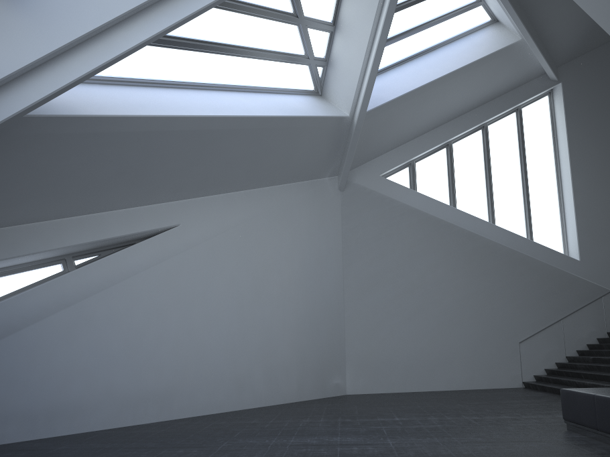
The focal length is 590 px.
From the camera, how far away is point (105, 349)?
980cm

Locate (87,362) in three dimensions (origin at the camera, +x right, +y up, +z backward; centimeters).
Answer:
(-346, -214, -950)

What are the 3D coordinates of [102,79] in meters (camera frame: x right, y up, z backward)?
(-3.37, 2.49, -10.05)

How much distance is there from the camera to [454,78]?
54.1ft

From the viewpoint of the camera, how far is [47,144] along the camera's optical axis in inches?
343

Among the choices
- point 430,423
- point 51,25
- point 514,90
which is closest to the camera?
point 51,25

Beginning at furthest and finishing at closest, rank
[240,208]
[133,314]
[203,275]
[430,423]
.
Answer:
[240,208] > [203,275] > [133,314] > [430,423]

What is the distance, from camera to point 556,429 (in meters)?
8.29

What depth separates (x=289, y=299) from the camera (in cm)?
1414

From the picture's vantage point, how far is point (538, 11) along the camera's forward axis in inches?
646

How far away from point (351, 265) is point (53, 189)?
29.2ft

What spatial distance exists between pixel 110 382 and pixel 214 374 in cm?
245

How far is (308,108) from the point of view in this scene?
1403cm

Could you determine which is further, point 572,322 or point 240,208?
point 572,322

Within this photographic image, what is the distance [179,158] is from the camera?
36.5 ft

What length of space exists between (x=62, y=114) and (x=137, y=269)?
3.10 meters

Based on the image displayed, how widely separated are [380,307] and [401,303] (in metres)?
0.65

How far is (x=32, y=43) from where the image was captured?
7.57 meters

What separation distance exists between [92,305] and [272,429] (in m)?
3.53

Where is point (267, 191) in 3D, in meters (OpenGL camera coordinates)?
(-0.88, 0.86, -14.13)

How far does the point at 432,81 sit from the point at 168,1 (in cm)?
926

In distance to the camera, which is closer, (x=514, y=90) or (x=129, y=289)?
(x=129, y=289)

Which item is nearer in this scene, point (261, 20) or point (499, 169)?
point (261, 20)
